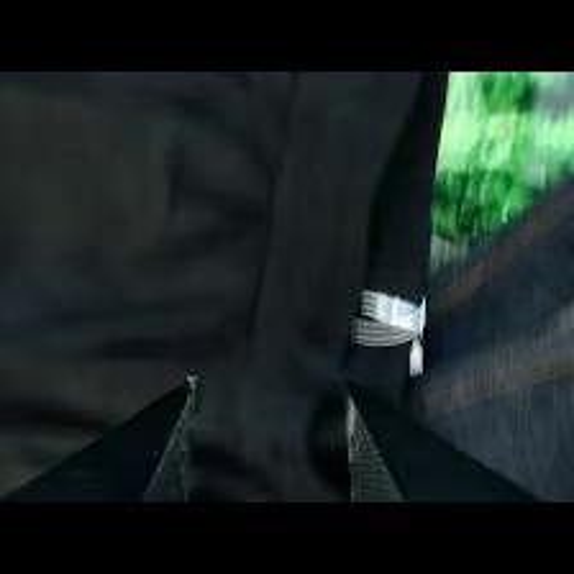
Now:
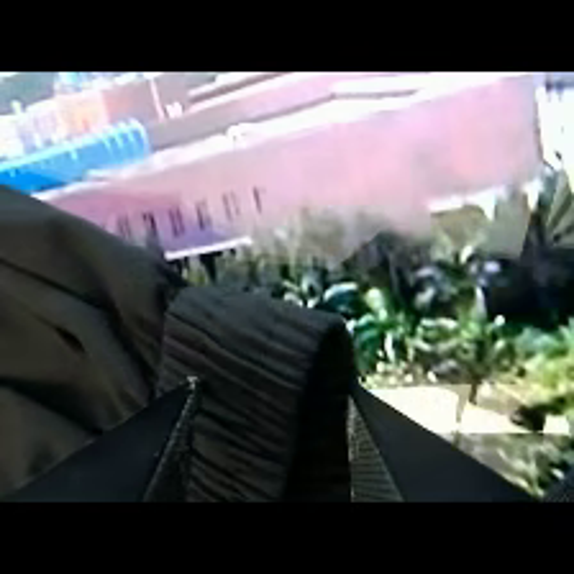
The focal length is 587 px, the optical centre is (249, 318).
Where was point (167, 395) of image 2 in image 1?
on the gripper
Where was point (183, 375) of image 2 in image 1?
moved
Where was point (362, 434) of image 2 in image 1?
on the gripper
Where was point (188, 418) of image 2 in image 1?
on the gripper
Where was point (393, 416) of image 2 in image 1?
on the gripper
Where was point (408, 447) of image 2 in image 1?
on the gripper
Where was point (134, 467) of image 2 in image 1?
on the gripper
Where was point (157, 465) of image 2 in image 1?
on the gripper
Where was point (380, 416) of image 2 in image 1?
on the gripper
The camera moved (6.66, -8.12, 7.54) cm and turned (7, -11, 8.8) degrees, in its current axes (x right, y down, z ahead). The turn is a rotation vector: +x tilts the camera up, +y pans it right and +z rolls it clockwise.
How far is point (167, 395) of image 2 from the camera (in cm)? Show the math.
Same point in image 1: it moves with the camera, so can't triangulate
Depth ≈ 15.1 cm
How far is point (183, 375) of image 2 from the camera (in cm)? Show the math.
Same point in image 1: it moved, so can't triangulate
Depth ≈ 14.5 cm
